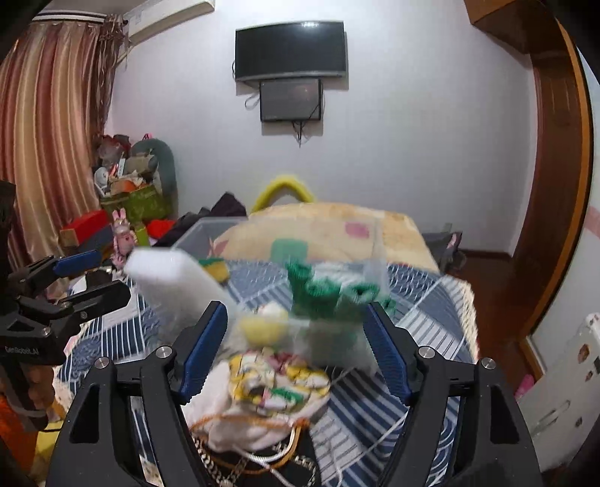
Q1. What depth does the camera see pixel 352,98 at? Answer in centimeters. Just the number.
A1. 122.9

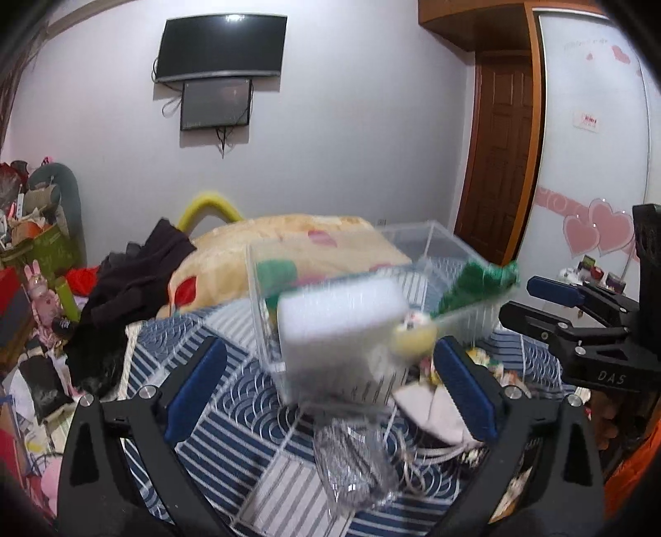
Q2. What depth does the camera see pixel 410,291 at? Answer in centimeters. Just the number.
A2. 32.6

